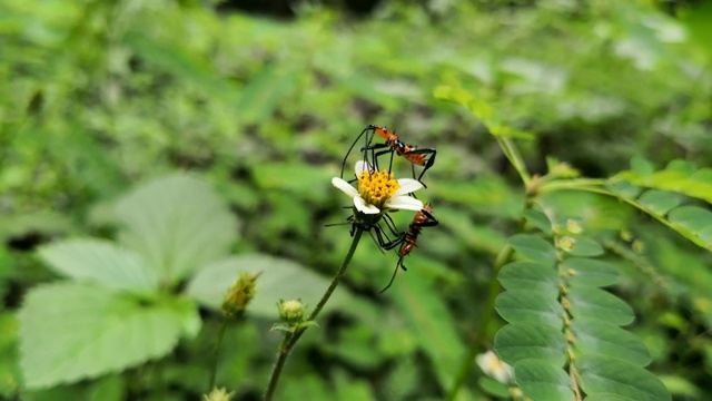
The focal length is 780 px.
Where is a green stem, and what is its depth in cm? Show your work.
Location: (217, 353)
Endpoints: (208, 392), (225, 318)
Size in pixels = √((225 − 208)² + (392 − 318)²) = 76 px
True size ≈ 1.3 cm
Depth = focal length × true size / size in pixels = 780 × 1.3 / 76 = 13.3 cm
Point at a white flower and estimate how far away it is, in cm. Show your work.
Location: (379, 191)
Endpoints: (332, 182), (422, 202)
Size in pixels = √((422 − 332)² + (202 − 182)²) = 92 px
True size ≈ 1.4 cm
Depth = focal length × true size / size in pixels = 780 × 1.4 / 92 = 11.9 cm
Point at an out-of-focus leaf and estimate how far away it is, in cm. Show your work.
Location: (89, 333)
Endpoints: (20, 339), (180, 325)
Size in pixels = √((180 − 20)² + (339 − 325)²) = 161 px
True size ≈ 3.5 cm
Depth = focal length × true size / size in pixels = 780 × 3.5 / 161 = 17.0 cm
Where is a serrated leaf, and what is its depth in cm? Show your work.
Location: (266, 284)
Endpoints: (191, 280), (345, 290)
Size in pixels = √((345 − 191)² + (290 − 280)²) = 154 px
True size ≈ 3.8 cm
Depth = focal length × true size / size in pixels = 780 × 3.8 / 154 = 19.2 cm
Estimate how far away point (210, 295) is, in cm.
18.9
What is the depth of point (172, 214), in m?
0.223
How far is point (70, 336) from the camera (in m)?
0.169
